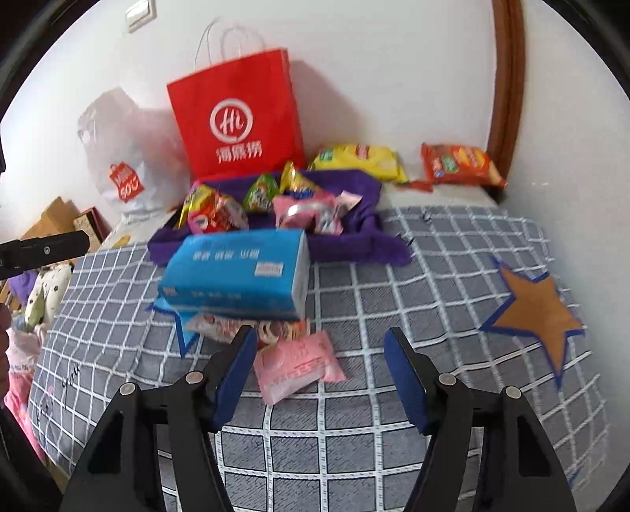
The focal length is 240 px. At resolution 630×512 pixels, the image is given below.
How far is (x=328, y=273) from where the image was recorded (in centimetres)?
28.2

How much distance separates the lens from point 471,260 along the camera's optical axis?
270mm

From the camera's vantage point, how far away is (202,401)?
2.51 inches

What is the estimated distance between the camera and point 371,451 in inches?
5.62

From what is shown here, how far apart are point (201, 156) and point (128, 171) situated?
16.9cm

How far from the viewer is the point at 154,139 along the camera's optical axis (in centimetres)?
35.9

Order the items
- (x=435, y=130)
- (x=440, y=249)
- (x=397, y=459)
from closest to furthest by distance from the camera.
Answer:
(x=397, y=459)
(x=440, y=249)
(x=435, y=130)

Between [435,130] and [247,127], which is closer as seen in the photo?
[247,127]

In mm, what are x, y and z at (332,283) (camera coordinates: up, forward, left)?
(-17, 271, -13)

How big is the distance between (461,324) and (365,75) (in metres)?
0.474

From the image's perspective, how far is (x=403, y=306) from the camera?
0.238 m

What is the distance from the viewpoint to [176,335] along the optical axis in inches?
9.25

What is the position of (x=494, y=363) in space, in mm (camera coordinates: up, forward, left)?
(-90, 173, -164)

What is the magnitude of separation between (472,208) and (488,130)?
0.291 meters

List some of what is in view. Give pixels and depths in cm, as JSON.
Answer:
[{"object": "pink snack packet", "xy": [297, 366], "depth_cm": 18.4}]

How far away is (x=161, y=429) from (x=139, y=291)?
0.702 feet

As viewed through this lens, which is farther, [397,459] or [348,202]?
[348,202]

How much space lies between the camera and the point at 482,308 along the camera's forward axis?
0.219 m
